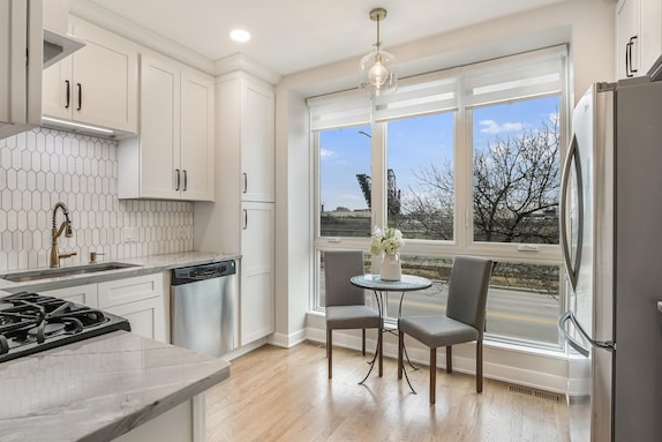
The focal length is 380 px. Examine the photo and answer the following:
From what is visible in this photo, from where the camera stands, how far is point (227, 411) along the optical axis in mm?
2453

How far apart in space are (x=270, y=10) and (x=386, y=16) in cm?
81

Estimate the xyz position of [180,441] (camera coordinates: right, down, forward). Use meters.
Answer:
(-0.33, 0.48, 0.83)

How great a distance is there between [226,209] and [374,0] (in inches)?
80.3

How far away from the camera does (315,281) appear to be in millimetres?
4069

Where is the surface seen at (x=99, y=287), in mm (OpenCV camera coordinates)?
(-1420, 410, 2300)

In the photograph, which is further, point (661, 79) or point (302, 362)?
point (302, 362)

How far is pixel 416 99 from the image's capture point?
344 centimetres

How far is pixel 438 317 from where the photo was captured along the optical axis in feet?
9.60

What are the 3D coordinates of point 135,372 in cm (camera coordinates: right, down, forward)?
(-43, 33, 82)

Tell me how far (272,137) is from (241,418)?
96.7 inches

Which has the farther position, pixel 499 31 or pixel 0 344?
pixel 499 31

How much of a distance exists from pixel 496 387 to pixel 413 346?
70 centimetres

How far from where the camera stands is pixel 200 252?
3.55 m

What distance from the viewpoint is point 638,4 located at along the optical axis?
191 centimetres

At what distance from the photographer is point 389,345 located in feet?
11.2

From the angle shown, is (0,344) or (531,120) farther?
(531,120)

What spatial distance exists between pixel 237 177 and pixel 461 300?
83.2 inches

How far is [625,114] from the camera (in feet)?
5.18

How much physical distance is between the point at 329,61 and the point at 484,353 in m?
2.78

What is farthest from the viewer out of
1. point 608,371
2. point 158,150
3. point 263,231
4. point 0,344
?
point 263,231

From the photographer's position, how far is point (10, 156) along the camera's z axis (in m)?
2.39

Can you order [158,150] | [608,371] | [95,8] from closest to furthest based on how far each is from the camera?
[608,371], [95,8], [158,150]
